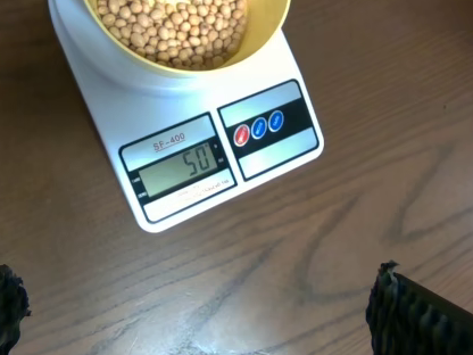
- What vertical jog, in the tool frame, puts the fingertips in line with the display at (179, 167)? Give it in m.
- You'd move 0.040 metres down.
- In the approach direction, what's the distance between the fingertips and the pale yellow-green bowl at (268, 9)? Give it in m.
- About 0.170 metres, forward only.
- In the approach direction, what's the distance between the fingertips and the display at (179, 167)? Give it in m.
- About 0.151 metres, forward only.
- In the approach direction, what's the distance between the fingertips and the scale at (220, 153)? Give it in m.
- About 0.163 metres, forward only.
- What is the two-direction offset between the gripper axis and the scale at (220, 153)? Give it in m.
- It's 0.014 metres right and 0.034 metres down.
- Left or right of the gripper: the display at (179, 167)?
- Easy: left.
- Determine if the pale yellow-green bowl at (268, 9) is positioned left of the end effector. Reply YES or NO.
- NO.
